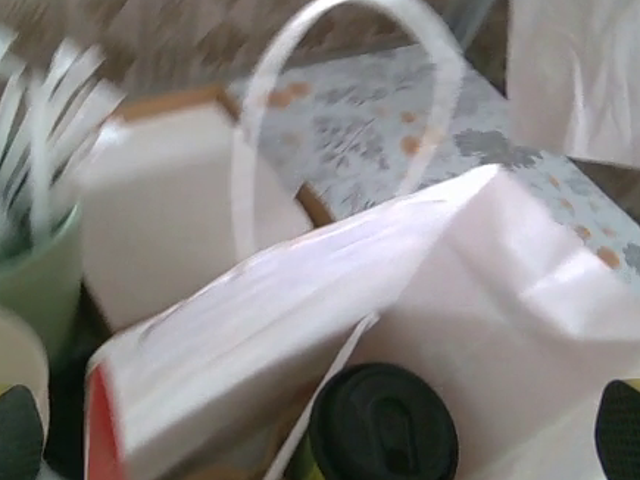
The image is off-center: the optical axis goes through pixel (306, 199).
(1) Compute the position of the takeout coffee relative to the camera in cm. Axis convention: x right, y down, z forward.
Solution: [4.6, 13.3, 32.2]
